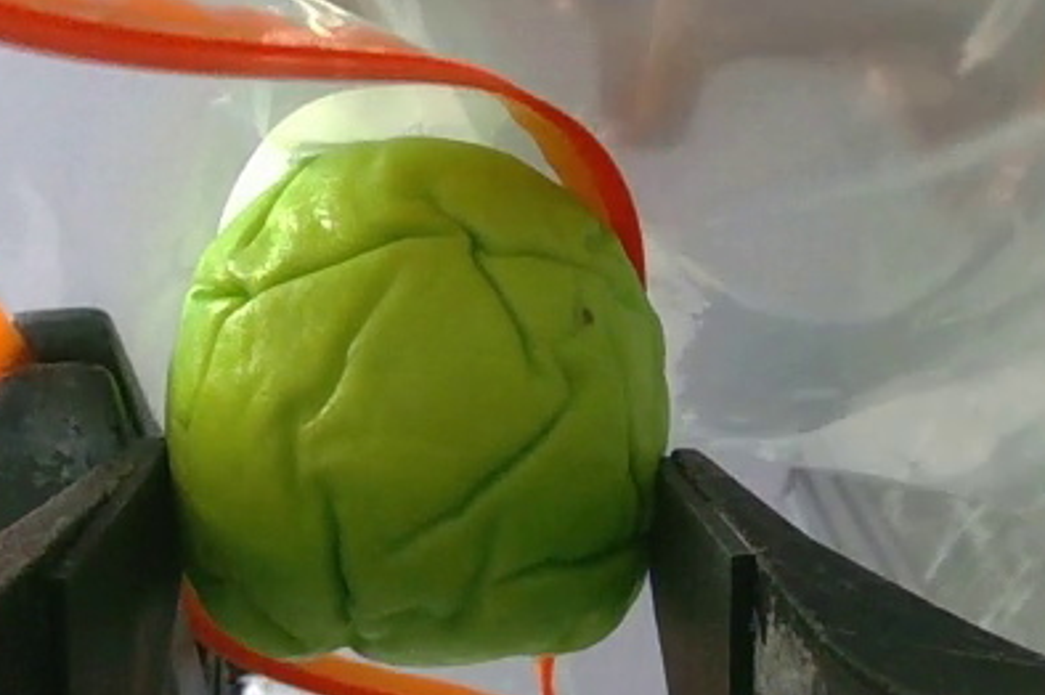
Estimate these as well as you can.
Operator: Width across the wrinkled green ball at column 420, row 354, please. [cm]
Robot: roughly 5.6 cm
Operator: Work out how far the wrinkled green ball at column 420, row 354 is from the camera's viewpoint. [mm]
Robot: I'd say 124 mm.
